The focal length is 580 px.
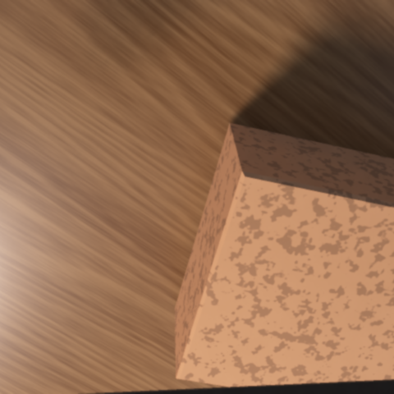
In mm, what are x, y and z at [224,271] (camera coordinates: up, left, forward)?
(-18, -7, 139)

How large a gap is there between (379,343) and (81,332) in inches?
3.57

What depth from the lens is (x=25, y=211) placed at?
164 mm

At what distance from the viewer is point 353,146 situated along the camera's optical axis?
0.159 meters

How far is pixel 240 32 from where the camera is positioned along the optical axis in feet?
0.468

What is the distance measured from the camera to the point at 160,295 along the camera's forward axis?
18.0 centimetres

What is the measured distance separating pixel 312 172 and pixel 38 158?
0.238 ft

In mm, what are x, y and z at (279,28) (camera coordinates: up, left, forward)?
(41, -20, 143)

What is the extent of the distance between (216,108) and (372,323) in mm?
68

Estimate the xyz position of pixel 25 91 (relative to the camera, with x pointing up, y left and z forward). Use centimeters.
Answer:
(2.7, 4.4, 14.7)

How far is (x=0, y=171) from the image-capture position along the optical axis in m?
0.157

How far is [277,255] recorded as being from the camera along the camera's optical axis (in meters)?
0.138

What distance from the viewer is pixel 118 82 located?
14.7 cm

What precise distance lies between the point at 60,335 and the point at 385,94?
0.122 meters

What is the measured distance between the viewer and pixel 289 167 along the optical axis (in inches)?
5.35

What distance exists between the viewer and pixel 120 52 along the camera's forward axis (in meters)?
0.144

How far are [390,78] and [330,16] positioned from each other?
0.076ft
